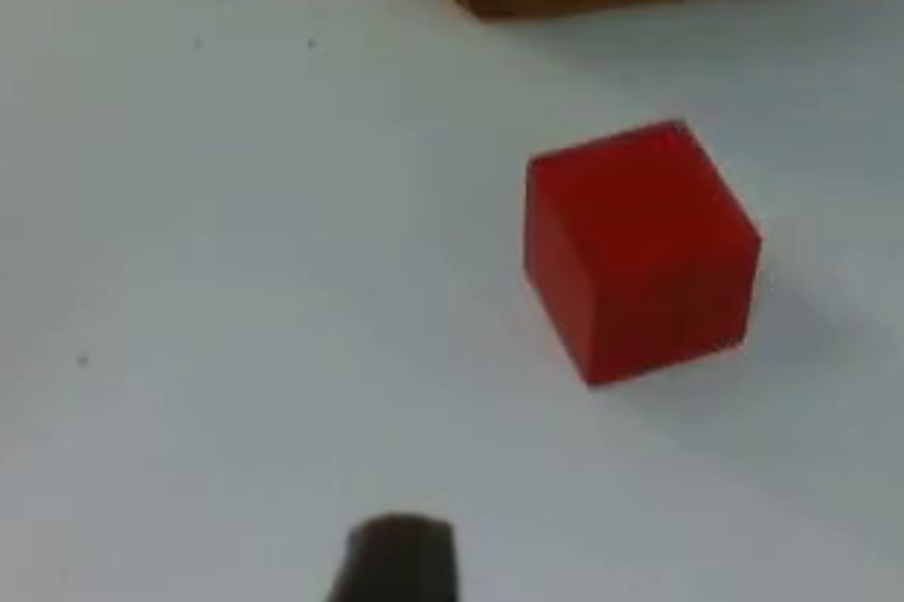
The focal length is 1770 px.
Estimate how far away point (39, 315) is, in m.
0.523
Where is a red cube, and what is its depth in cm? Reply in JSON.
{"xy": [643, 248], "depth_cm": 46.9}
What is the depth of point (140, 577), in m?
0.462
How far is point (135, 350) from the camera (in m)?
0.513
